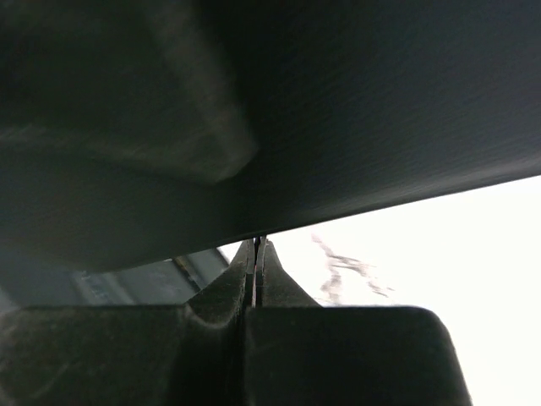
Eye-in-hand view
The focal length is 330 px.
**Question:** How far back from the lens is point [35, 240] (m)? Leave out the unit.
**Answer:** 0.112

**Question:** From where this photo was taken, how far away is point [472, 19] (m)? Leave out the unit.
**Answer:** 0.063

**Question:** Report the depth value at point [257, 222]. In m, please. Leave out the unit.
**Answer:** 0.102

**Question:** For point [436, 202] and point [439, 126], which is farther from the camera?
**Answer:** point [436, 202]

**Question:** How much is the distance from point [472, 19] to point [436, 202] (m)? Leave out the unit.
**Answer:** 0.182

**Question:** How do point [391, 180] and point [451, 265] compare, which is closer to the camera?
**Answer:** point [391, 180]

